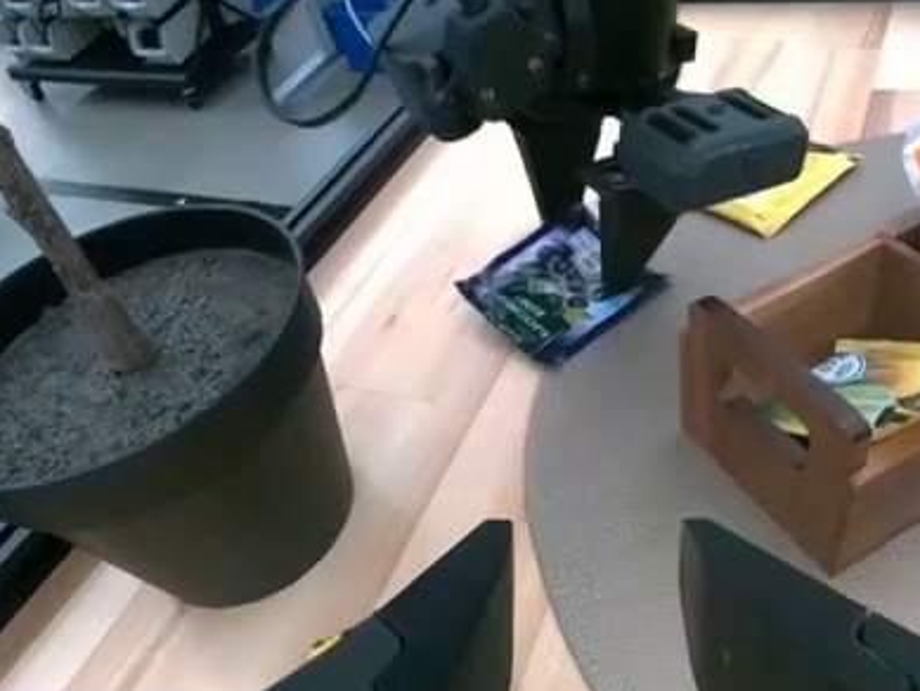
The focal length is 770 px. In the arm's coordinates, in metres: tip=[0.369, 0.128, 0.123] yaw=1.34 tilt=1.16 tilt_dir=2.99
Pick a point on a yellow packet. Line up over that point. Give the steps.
Yellow packet: pixel (895, 379)
Where the gripper would land: below the image
Gap right in the image ~ 0.085 m
Gap up in the image ~ 0.103 m
Image right, in the arm's axes = (cos(yaw), sin(yaw)) = (cos(1.34), sin(1.34)) = (0.229, 0.973)
Image up, in the arm's axes = (-sin(yaw), cos(yaw)) = (-0.973, 0.229)
Move = gap right * image right + gap up * image up = 0.085 * (0.229, 0.973) + 0.103 * (-0.973, 0.229) = (-0.081, 0.106) m
New position = tip + move = (0.369, 0.128) + (-0.081, 0.106) = (0.288, 0.234) m
Distance to move = sqrt((-0.081)**2 + 0.106**2) = 0.133 m
Lined up already (within 0.02 m)? 0.133 >= 0.02, so no
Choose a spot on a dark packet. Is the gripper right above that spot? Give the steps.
Dark packet: pixel (538, 289)
Where the gripper would land: below the image
Gap right in the image ~ -0.026 m
Gap up in the image ~ 0.226 m
Image right, in the arm's axes = (cos(yaw), sin(yaw)) = (cos(1.34), sin(1.34)) = (0.229, 0.973)
Image up, in the arm's axes = (-sin(yaw), cos(yaw)) = (-0.973, 0.229)
Move = gap right * image right + gap up * image up = -0.026 * (0.229, 0.973) + 0.226 * (-0.973, 0.229) = (-0.226, 0.026) m
New position = tip + move = (0.369, 0.128) + (-0.226, 0.026) = (0.143, 0.154) m
Distance to move = sqrt((-0.226)**2 + 0.026**2) = 0.227 m
Lined up (within 0.02 m)? 0.227 >= 0.02, so no
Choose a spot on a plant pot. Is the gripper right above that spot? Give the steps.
Plant pot: pixel (211, 512)
Where the gripper would land: below the image
Gap right in the image ~ -0.114 m
Gap up in the image ~ 0.074 m
Image right, in the arm's axes = (cos(yaw), sin(yaw)) = (cos(1.34), sin(1.34)) = (0.229, 0.973)
Image up, in the arm's axes = (-sin(yaw), cos(yaw)) = (-0.973, 0.229)
Move = gap right * image right + gap up * image up = -0.114 * (0.229, 0.973) + 0.074 * (-0.973, 0.229) = (-0.098, -0.094) m
New position = tip + move = (0.369, 0.128) + (-0.098, -0.094) = (0.271, 0.034) m
Distance to move = sqrt((-0.098)**2 + (-0.094)**2) = 0.136 m
Lined up (within 0.02 m)? 0.136 >= 0.02, so no
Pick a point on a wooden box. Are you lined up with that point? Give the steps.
Wooden box: pixel (847, 488)
Where the gripper would land: below the image
Gap right in the image ~ 0.063 m
Gap up in the image ~ 0.073 m
Image right, in the arm's axes = (cos(yaw), sin(yaw)) = (cos(1.34), sin(1.34)) = (0.229, 0.973)
Image up, in the arm's axes = (-sin(yaw), cos(yaw)) = (-0.973, 0.229)
Move = gap right * image right + gap up * image up = 0.063 * (0.229, 0.973) + 0.073 * (-0.973, 0.229) = (-0.057, 0.078) m
New position = tip + move = (0.369, 0.128) + (-0.057, 0.078) = (0.312, 0.206) m
Distance to move = sqrt((-0.057)**2 + 0.078**2) = 0.097 m
Lined up (within 0.02 m)? 0.097 >= 0.02, so no
